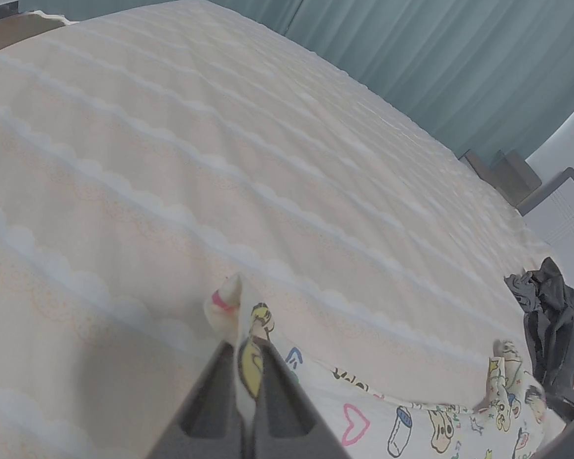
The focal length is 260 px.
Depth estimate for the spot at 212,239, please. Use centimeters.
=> Roughly 18.7 centimeters.
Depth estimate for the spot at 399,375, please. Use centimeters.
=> Roughly 20.9 centimeters.
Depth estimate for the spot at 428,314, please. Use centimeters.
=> Roughly 28.0 centimeters.
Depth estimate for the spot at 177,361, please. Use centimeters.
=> Roughly 13.0 centimeters.
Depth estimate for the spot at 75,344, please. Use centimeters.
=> Roughly 10.2 centimeters.
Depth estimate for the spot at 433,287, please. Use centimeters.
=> Roughly 31.6 centimeters.
